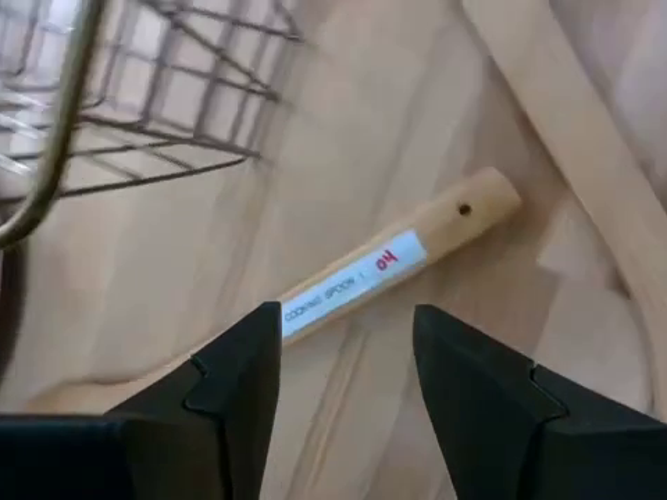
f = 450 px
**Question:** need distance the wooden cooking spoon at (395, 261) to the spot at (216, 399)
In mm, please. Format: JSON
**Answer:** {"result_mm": 135}

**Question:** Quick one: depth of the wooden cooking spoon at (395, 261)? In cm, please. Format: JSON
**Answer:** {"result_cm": 18.8}

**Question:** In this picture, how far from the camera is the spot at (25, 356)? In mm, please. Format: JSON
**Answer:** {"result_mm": 251}

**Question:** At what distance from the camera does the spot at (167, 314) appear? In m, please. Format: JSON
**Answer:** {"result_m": 0.223}

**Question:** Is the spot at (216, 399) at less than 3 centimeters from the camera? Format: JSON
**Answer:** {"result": false}

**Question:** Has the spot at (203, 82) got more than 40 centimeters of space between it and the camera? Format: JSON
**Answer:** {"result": false}

